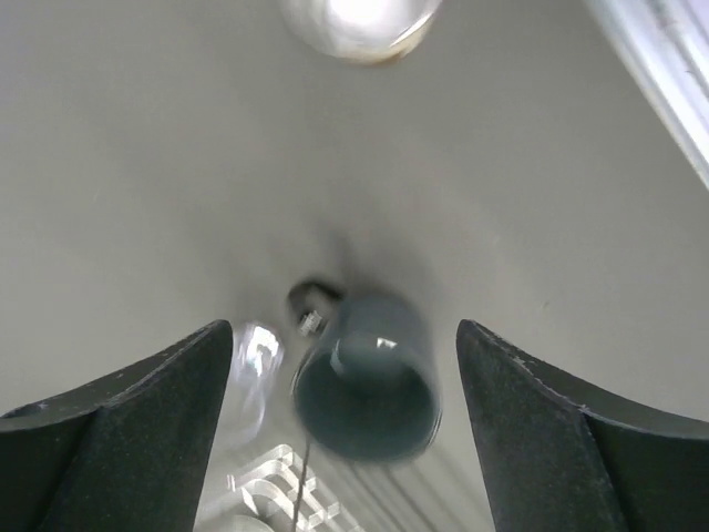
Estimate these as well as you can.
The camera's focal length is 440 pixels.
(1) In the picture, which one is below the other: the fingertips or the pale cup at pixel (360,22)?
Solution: In the picture, the fingertips are below the pale cup at pixel (360,22).
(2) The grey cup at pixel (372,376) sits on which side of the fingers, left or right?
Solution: right
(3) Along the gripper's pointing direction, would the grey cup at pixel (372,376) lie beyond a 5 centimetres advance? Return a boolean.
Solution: true
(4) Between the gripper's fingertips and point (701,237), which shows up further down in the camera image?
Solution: The gripper's fingertips are further down in the camera image.
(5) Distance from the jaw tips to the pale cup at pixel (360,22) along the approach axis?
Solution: 20.9 centimetres from the fingertips.
